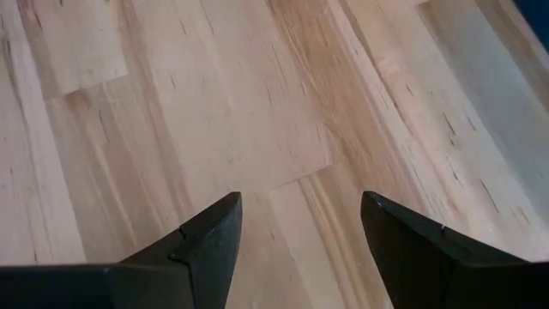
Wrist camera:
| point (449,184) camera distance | 15.4 centimeters. |
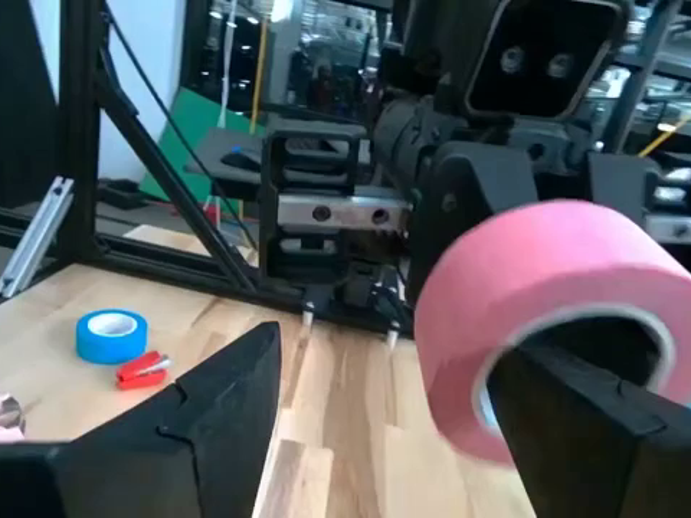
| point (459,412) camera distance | 10.1 centimeters. |
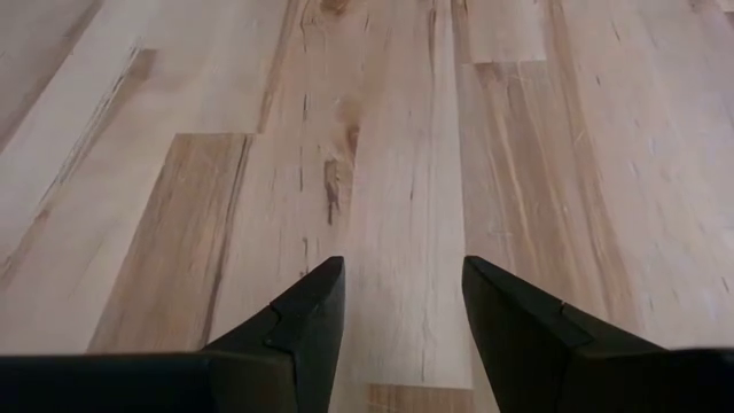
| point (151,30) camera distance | 22.1 centimeters. |
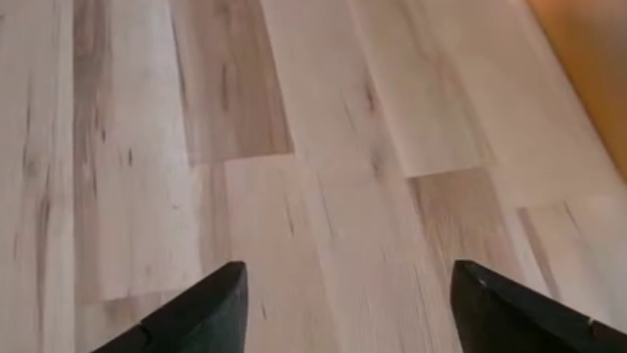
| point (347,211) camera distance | 19.3 centimeters. |
